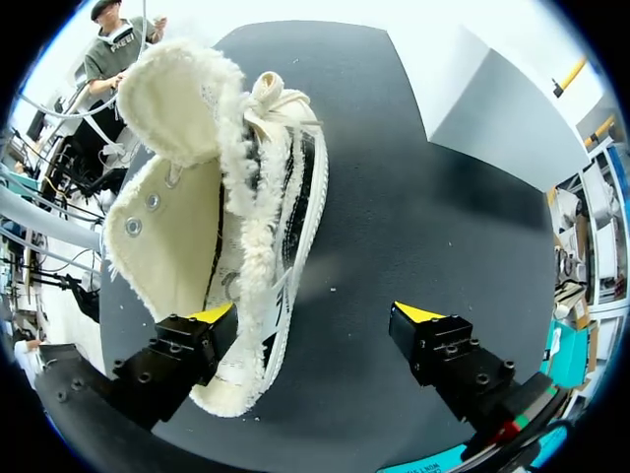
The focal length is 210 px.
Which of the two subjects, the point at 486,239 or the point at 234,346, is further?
the point at 486,239

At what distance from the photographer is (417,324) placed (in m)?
0.08

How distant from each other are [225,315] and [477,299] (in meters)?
0.22

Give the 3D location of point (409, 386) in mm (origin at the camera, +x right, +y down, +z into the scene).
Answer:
(85, 138, 137)

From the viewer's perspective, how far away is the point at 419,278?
16.2cm

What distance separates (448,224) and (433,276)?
0.06m

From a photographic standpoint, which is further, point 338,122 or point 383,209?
point 338,122

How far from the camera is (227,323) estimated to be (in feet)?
0.31

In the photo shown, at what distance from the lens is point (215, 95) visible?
0.215 feet

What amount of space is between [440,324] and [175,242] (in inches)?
5.89

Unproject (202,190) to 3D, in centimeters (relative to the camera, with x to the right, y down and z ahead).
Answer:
(-8.3, -3.2, 13.2)

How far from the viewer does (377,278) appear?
0.16 meters

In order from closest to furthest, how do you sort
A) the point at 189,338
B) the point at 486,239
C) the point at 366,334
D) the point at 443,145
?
the point at 189,338 → the point at 366,334 → the point at 486,239 → the point at 443,145

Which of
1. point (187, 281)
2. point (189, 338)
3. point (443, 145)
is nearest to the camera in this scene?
point (189, 338)

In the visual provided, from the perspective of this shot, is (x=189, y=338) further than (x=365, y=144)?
No

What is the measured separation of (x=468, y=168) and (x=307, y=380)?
279 millimetres

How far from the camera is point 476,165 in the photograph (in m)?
0.19

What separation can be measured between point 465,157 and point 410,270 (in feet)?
0.54

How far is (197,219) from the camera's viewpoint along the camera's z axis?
0.13m

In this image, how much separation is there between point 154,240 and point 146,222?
12 mm

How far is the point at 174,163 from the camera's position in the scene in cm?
9.0

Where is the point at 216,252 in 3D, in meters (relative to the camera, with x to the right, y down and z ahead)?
(-0.079, 0.014, 0.150)

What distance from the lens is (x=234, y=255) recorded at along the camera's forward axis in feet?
0.50
